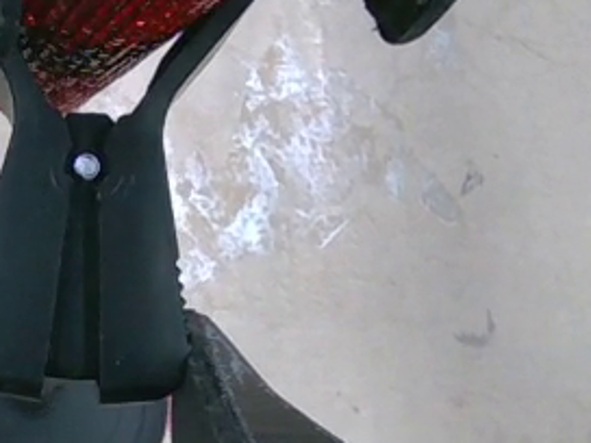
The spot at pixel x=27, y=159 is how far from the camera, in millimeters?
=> 128
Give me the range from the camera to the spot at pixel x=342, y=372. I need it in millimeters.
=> 414
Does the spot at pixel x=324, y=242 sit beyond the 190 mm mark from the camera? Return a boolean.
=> true
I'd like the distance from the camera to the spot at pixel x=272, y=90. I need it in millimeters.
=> 443
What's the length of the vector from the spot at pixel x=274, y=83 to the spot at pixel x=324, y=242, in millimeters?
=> 78
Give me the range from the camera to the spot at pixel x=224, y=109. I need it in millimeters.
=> 433
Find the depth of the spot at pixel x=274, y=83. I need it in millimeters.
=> 444
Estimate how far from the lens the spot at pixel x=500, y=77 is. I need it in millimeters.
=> 477
